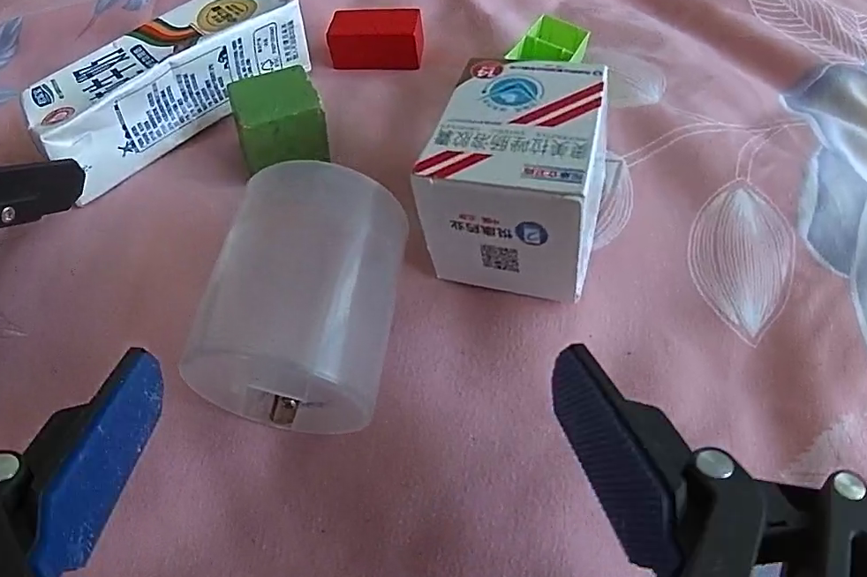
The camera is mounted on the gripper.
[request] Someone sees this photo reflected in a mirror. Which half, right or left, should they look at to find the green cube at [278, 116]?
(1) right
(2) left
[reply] 1
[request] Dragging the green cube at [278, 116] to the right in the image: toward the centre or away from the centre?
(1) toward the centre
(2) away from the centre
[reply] 1
